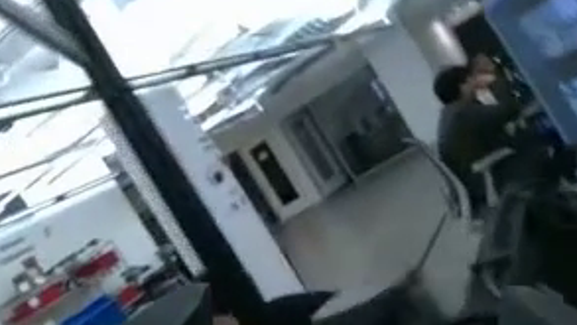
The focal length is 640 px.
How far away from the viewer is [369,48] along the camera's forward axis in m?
5.081

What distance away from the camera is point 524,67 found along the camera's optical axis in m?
1.428

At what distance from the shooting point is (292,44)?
16.390 ft

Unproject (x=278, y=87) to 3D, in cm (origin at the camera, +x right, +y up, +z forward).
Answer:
(-7.7, 57.7, 505.9)

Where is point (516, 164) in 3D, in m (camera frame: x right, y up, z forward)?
(1.338, -0.015, 3.742)

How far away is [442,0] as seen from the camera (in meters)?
5.020

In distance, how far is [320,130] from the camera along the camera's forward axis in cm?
509.0

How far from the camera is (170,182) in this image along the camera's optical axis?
0.758 meters

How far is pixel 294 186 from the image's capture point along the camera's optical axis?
5.094 m

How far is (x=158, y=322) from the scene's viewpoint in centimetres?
8.7

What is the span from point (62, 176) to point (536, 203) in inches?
196.37

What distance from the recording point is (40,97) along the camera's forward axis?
349.3 centimetres

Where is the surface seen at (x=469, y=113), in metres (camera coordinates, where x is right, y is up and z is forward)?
(1.053, 0.282, 3.740)
